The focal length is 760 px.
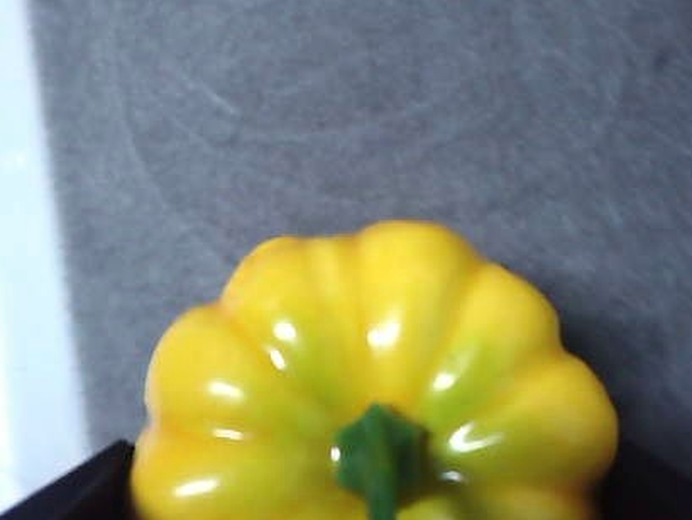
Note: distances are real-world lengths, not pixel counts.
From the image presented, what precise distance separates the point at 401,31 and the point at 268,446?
0.373ft

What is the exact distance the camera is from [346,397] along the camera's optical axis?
9.9cm

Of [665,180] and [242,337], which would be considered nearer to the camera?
[242,337]

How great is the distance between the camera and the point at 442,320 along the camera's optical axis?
102 mm

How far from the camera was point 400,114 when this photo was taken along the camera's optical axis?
175 mm

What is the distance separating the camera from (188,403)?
0.101 meters

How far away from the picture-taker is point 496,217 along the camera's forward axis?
16.9 cm

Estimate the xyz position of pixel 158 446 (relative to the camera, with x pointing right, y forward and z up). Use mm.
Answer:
(-25, 102, -25)

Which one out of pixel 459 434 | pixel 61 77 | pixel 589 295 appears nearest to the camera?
pixel 459 434

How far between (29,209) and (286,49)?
0.071 metres

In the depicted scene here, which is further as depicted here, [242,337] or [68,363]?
[68,363]

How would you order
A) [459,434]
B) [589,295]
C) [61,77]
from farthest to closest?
1. [61,77]
2. [589,295]
3. [459,434]

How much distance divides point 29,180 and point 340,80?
7.7cm

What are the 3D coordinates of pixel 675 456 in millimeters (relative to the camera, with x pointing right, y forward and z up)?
(69, 158, -41)

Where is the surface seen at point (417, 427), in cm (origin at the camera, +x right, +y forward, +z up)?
(0.9, 9.5, -2.1)

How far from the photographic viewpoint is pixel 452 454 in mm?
98

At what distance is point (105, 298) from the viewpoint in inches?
6.93

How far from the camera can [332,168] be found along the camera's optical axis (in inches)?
6.88

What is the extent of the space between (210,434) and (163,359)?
0.013 meters

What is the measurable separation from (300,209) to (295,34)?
42 millimetres

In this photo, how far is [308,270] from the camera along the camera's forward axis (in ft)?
0.350

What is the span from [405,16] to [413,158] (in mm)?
34

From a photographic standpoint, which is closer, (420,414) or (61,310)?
(420,414)
